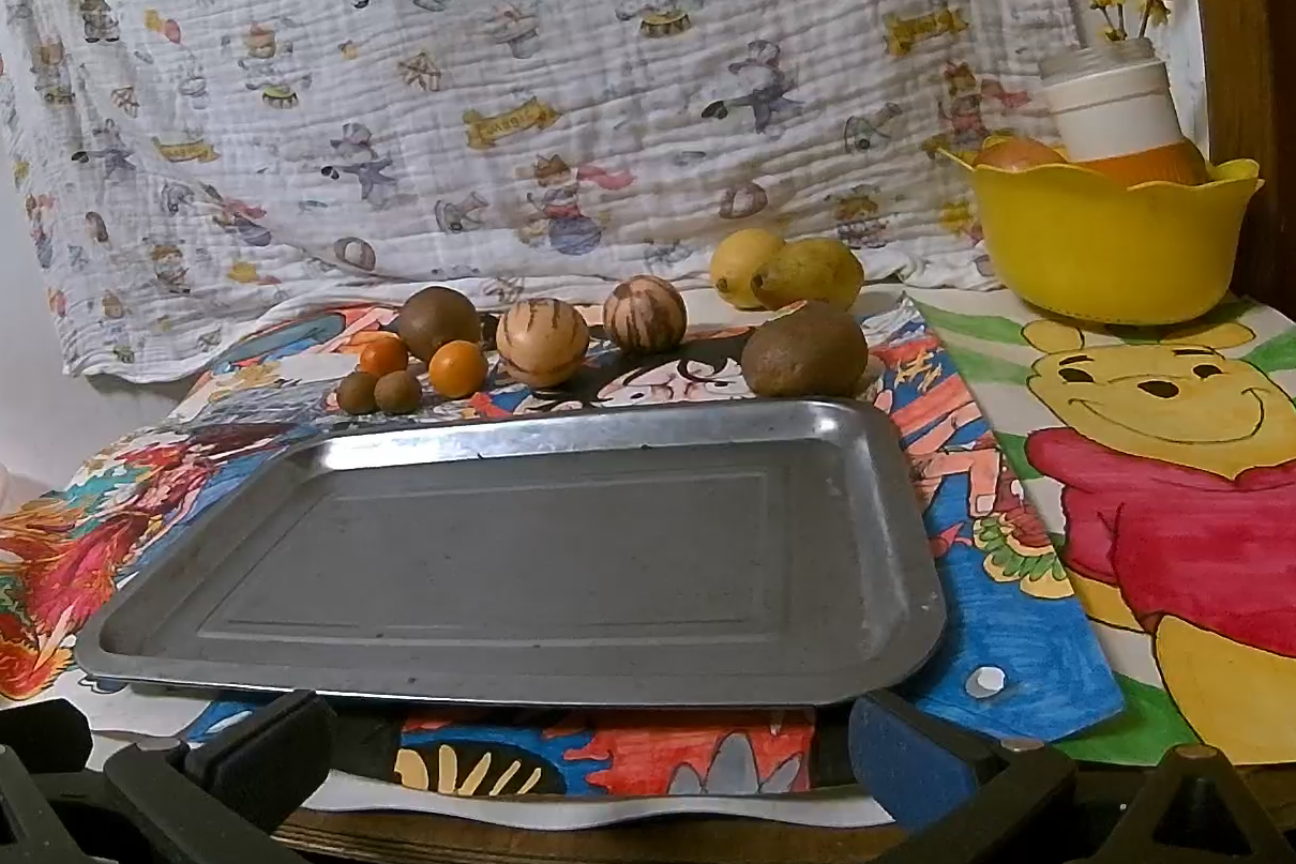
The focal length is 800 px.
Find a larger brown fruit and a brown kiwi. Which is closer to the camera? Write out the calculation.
Larger brown fruit: pixel (816, 348), depth ≈ 35.9 cm
Brown kiwi: pixel (435, 315), depth ≈ 52.5 cm
Compare the depths: 35.9 < 52.5
Closer to the camera: larger brown fruit
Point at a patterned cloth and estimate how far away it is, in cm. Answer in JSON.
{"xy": [322, 34], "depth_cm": 53.3}
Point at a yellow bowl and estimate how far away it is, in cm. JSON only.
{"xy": [1090, 247], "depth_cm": 36.7}
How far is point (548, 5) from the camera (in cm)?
49.7
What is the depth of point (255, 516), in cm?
36.7
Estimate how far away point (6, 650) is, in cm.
29.0
